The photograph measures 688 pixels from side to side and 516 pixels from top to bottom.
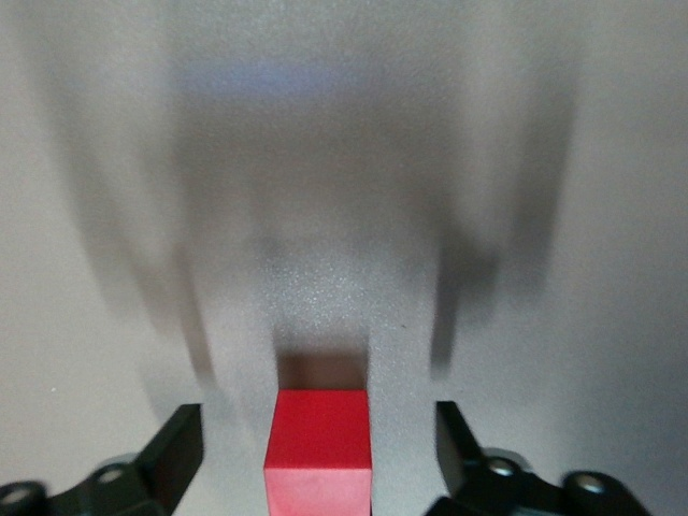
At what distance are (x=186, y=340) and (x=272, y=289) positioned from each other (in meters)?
0.040

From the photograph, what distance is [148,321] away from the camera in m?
0.150

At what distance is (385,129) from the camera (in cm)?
12.1

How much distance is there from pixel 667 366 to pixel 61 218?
226 millimetres

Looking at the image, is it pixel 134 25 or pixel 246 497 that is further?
pixel 246 497

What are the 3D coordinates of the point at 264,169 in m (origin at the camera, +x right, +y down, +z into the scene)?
(-0.025, -0.027, 0.125)

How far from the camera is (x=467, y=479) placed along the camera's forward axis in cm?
10.9

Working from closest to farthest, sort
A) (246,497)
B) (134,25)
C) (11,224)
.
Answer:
(134,25), (11,224), (246,497)

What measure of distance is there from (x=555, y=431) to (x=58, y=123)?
0.705ft

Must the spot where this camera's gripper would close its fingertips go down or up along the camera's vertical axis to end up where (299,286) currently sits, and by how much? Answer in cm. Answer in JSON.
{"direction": "up", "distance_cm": 5.1}

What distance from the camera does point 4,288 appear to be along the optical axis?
0.143 metres

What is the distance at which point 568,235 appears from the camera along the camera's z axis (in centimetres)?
13.7

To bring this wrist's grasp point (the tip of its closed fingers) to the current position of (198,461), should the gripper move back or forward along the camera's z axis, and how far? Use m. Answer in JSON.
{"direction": "back", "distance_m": 0.018}

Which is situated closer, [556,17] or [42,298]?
[556,17]

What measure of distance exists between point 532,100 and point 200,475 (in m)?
0.198

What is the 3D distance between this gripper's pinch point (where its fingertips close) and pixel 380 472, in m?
0.050

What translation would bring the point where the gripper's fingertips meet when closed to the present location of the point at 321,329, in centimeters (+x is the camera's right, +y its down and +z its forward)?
(0.2, -3.4, -1.2)

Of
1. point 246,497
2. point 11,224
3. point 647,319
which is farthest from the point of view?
point 246,497

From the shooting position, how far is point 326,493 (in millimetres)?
135

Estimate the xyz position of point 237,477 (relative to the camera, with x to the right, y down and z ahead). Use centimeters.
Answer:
(-5.0, 9.9, 18.8)

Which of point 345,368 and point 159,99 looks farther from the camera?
point 345,368

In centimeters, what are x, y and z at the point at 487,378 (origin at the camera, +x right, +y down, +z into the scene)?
(5.6, 4.7, 16.4)

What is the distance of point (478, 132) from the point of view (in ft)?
0.398

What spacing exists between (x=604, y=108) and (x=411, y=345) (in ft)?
0.322

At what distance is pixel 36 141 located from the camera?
0.121 metres

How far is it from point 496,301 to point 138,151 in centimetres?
12.7

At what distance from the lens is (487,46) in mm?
111
